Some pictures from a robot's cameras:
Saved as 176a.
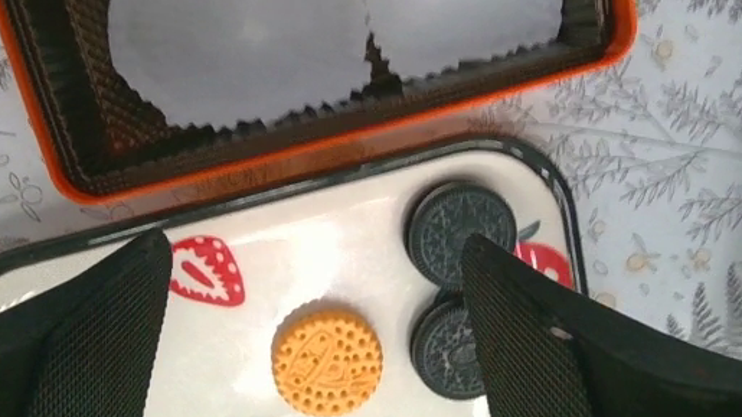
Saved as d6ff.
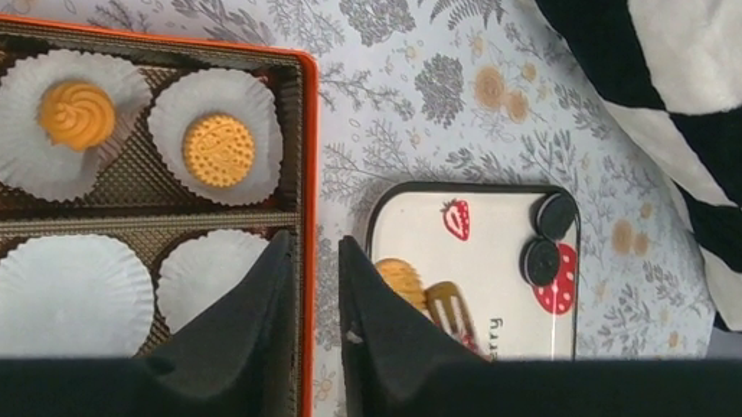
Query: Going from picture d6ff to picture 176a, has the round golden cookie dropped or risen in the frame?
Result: dropped
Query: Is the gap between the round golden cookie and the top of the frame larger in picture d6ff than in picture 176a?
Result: no
